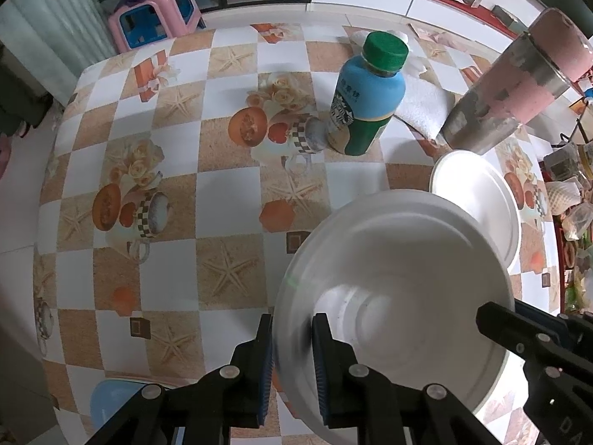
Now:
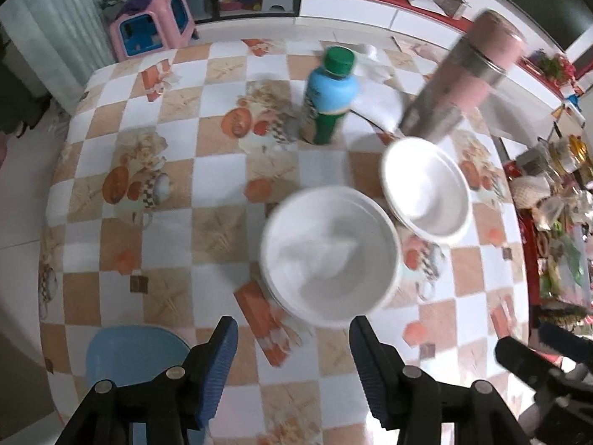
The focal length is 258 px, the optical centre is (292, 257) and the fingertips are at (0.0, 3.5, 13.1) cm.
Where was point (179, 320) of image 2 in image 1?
[189, 371]
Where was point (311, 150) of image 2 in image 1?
[341, 161]
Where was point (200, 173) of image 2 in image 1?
[205, 192]
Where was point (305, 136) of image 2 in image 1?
[334, 144]
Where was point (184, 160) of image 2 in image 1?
[184, 175]
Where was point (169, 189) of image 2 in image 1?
[167, 213]
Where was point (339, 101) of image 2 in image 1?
[385, 106]
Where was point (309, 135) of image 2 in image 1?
[339, 143]
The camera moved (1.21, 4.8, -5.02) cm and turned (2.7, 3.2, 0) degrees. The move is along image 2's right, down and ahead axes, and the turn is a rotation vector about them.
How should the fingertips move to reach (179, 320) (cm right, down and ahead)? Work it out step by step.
In image 1: (189, 371)
Lens distortion: too large to triangulate
Depth ≈ 24.9 cm
Right of the camera ≈ -12.0 cm
Down from the camera ≈ 6.7 cm
Offset = (right, down, depth) - fingertips = (-12.0, 6.7, 24.9) - (0.0, 3.5, 13.1) = (-12.0, 3.2, 11.8) cm
Between the fingers? no
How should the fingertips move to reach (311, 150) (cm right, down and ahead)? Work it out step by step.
In image 1: (341, 161)
Lens distortion: too large to triangulate
Depth ≈ 29.5 cm
Right of the camera ≈ 2.3 cm
Down from the camera ≈ -13.1 cm
Offset = (right, down, depth) - fingertips = (2.3, -13.1, 29.5) - (0.0, 3.5, 13.1) = (2.3, -16.6, 16.4) cm
Between the fingers? no
